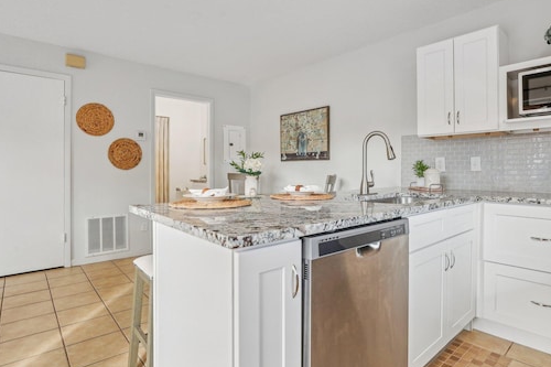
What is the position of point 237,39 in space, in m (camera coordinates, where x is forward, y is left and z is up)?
(3.33, 0.38, 1.48)

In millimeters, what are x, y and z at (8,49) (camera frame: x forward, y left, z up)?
(3415, 2614, 1330)

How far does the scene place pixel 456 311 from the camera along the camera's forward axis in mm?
1779

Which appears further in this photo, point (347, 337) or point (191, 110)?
point (191, 110)

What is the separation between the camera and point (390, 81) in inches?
124

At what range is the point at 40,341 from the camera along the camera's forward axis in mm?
2172

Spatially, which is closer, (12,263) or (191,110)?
(12,263)

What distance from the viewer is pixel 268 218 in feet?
3.75

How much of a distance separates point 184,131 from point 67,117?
2.64m

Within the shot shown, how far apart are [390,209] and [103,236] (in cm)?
366

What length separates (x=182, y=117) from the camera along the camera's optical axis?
6.26 m

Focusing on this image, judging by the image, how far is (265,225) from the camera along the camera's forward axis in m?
0.99

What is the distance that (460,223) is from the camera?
178 cm

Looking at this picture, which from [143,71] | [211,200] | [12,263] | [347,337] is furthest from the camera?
[143,71]

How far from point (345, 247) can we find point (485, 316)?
1.53 meters

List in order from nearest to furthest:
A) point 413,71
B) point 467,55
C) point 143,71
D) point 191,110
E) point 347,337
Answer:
point 347,337, point 467,55, point 413,71, point 143,71, point 191,110

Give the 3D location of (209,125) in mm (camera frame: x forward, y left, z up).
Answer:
(4732, 924, 843)

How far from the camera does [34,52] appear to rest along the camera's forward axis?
11.6 feet

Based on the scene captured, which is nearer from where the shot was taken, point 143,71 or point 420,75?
point 420,75

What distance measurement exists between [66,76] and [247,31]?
2064 millimetres

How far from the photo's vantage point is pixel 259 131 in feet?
16.4

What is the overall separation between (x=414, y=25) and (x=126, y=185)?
3.64 meters

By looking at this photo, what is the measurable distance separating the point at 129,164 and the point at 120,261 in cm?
115
